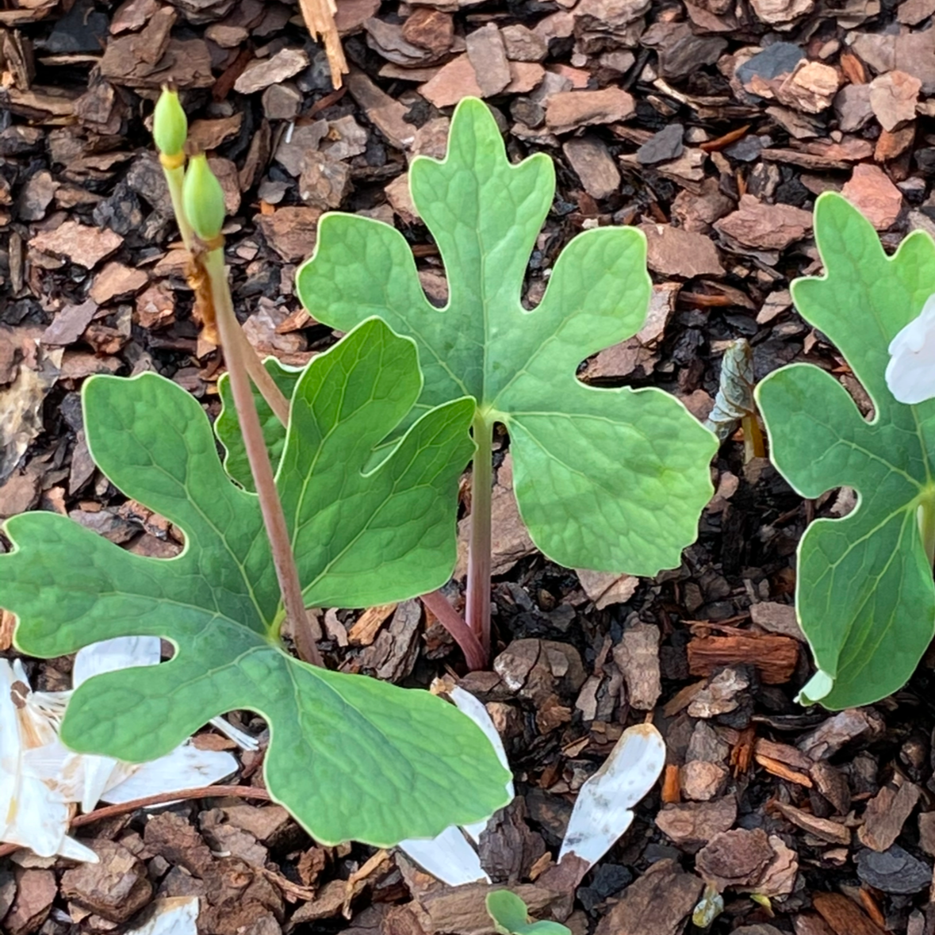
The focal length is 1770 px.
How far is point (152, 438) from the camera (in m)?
0.359
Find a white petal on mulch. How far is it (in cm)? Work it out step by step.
Location: (452, 840)
Endpoints: (446, 883), (481, 703)
Size in pixels = √((481 - 446)² + (883 - 703)²) = 183 px
Physical size ≈ 4.2 cm
Distance from the camera = focal length × physical size / size in pixels = 1770 × 4.2 / 183 = 40.6 cm
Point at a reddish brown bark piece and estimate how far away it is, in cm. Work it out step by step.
Location: (746, 652)
Endpoints: (688, 653), (798, 657)
Size in pixels = √((798 - 688)² + (657 - 653)²) = 110 px
Physical size ≈ 2.6 cm
Distance from the camera = focal length × physical size / size in pixels = 1770 × 2.6 / 110 = 41.8 cm
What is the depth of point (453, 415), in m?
0.361
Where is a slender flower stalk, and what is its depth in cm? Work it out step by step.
Location: (243, 395)
Endpoints: (194, 159), (307, 660)
Size in pixels = √((307 - 194)² + (660 - 159)²) = 514 px
Physical size ≈ 8.9 cm
Distance from the camera = focal length × physical size / size in pixels = 1770 × 8.9 / 514 = 30.6 cm
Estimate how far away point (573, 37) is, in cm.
52.9
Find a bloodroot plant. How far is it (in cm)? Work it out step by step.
Location: (526, 365)
Endpoints: (414, 159), (638, 570)
Size in pixels = √((638 - 414)² + (570 - 159)²) = 468 px
Physical size ≈ 10.2 cm
Distance from the camera = focal length × physical size / size in pixels = 1770 × 10.2 / 468 = 38.6 cm
